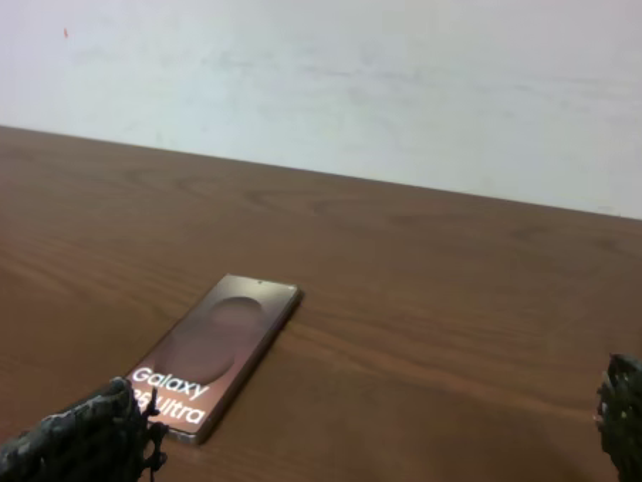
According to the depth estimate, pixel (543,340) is 35.4 centimetres from the camera.
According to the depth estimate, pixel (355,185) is 62.7 centimetres from the camera.
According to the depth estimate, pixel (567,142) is 52.8 centimetres from the camera.
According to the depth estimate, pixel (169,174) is 66.9 centimetres from the camera.
